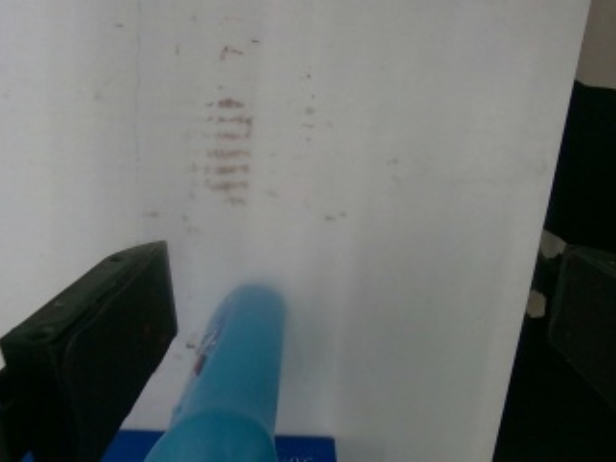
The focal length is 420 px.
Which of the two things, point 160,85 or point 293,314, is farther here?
point 293,314

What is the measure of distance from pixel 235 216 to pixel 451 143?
0.146m

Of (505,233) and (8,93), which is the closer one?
(8,93)

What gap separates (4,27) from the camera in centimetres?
23.9

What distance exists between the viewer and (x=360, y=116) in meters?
0.260

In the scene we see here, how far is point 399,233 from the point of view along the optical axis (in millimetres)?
275

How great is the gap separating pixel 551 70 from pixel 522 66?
0.020 metres

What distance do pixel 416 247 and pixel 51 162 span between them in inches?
9.21

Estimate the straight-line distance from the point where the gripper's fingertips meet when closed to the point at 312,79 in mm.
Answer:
173

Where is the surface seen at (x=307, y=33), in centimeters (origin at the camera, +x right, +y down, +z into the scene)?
(0.0, -11.8, 25.0)

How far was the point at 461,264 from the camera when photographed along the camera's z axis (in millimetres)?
283

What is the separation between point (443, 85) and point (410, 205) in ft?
0.255

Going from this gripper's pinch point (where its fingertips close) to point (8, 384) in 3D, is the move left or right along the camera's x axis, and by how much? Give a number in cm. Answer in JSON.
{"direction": "left", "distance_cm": 5.5}

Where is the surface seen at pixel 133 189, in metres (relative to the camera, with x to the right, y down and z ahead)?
(-0.107, -0.025, 0.260)

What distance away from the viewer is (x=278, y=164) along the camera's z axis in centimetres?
26.2

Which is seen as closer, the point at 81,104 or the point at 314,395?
the point at 81,104

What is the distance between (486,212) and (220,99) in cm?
18.7

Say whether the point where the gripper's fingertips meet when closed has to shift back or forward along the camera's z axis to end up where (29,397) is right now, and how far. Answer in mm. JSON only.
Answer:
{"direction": "back", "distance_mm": 53}

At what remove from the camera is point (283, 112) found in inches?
10.11

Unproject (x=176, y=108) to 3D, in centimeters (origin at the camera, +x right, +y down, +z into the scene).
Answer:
(-7.9, -7.3, 25.3)

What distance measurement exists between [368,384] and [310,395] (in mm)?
41

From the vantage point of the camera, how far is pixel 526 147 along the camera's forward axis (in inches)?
10.71

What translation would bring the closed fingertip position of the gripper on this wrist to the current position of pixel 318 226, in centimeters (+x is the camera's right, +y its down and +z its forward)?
(-0.6, -1.1, 15.7)

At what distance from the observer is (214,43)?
248 mm

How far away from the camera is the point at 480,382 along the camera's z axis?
0.301 m
